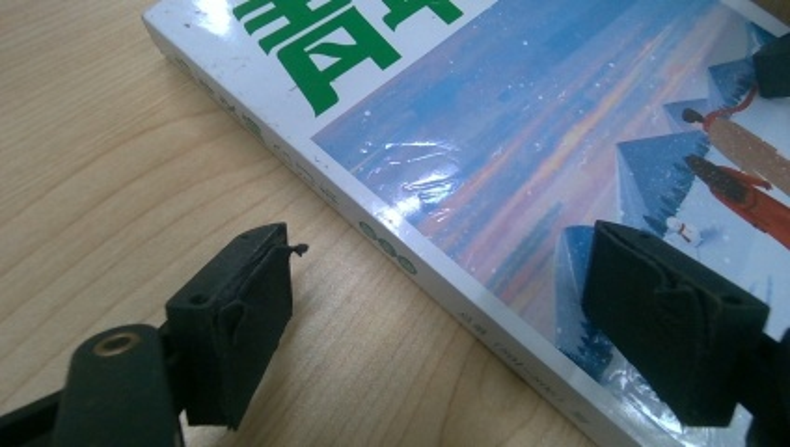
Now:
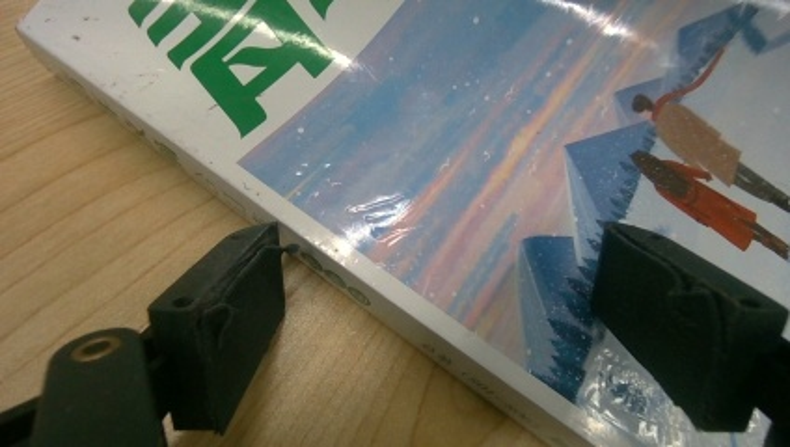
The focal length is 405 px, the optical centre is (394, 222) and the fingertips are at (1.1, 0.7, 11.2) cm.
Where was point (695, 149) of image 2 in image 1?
[752, 160]
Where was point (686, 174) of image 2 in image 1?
[744, 180]
